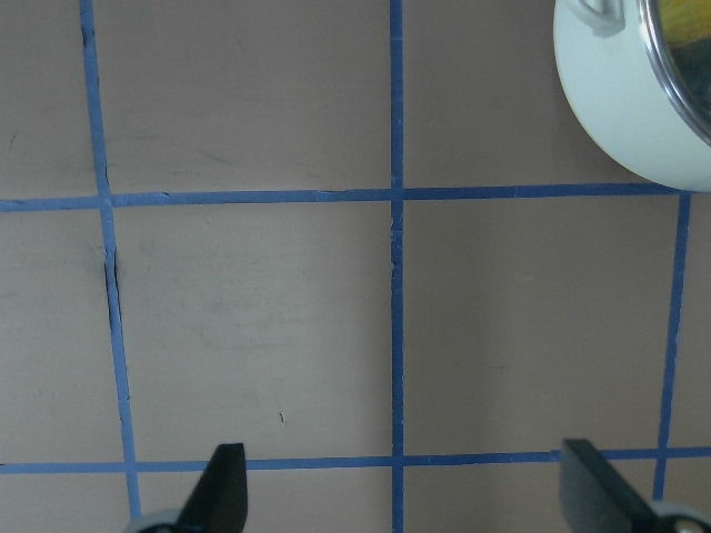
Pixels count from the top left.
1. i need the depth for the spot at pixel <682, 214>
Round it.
about 43 cm
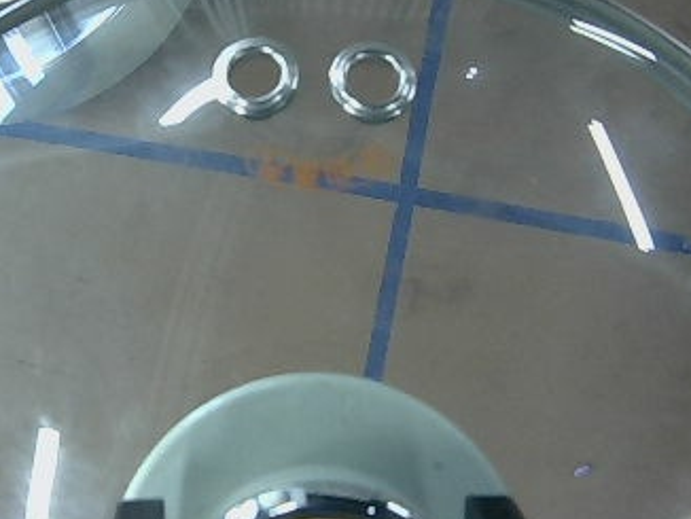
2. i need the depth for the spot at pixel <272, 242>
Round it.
about 48 cm
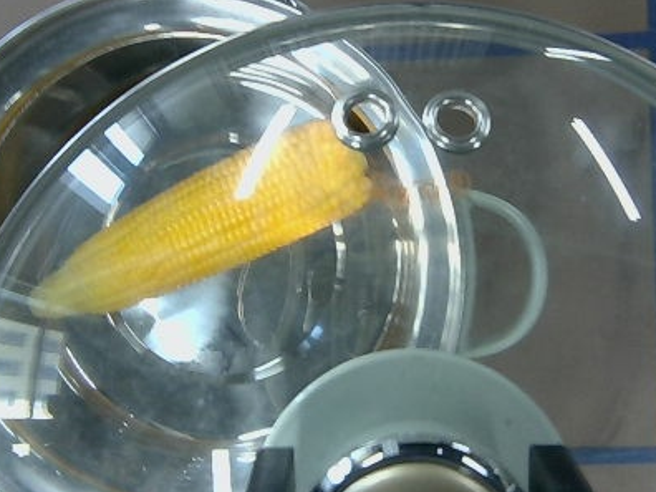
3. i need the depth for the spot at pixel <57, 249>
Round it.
about 24 cm
